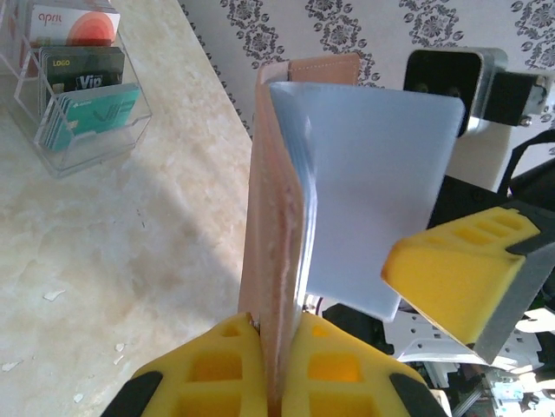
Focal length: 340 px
From the lens, the beige tabletop at (129, 260) is about 328 mm away.
Point (295, 278) lies at a distance from the beige tabletop at (129, 260) of about 300 mm.
Out of point (277, 45) and the grey-blue inner leaf at (372, 175), the one further from the camera is point (277, 45).
The Euclidean distance from the grey-blue inner leaf at (372, 175) to point (362, 192) measures 7 mm.
Of point (329, 205) and point (342, 386), the lower depth value goes to point (342, 386).
